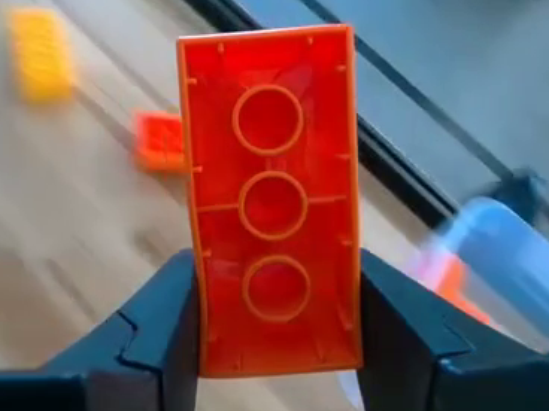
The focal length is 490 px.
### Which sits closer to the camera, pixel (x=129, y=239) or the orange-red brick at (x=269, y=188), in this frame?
The orange-red brick at (x=269, y=188)

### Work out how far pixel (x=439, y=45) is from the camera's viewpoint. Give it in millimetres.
About 1783 millimetres

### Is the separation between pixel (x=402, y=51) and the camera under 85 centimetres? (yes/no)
No

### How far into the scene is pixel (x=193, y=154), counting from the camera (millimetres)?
About 90 millimetres

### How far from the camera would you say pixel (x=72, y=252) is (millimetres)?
About 273 millimetres

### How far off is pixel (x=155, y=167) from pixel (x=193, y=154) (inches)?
About 9 inches

